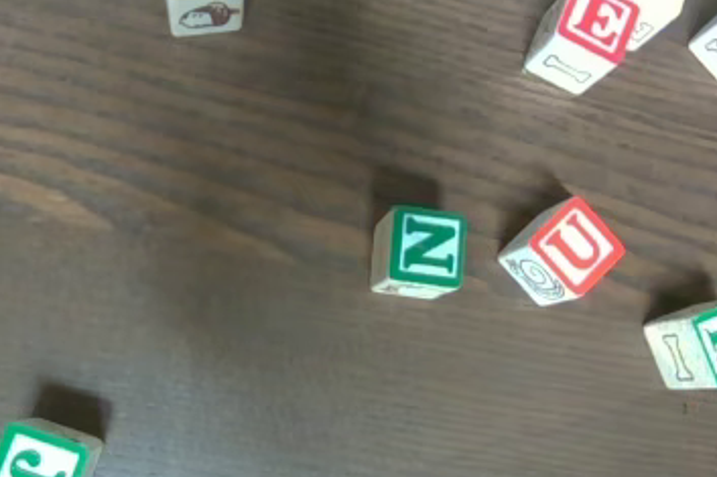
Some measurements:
Check whether the width of the block at 565,248 is under 2 centimetres. Return a boolean. Answer: false
Taking depth into account, what's the distance between the green-marked cube at 421,236 and the block at 565,248? No need to be exact. Say it as you would aloud. Answer: six centimetres
Depth reading at the green-marked cube at 421,236? No need to be exact. Say it as you would aloud. Answer: twenty-five centimetres
Quick one: depth of the block at 565,248? No need to be exact. Say it as you would aloud. Answer: twenty-six centimetres
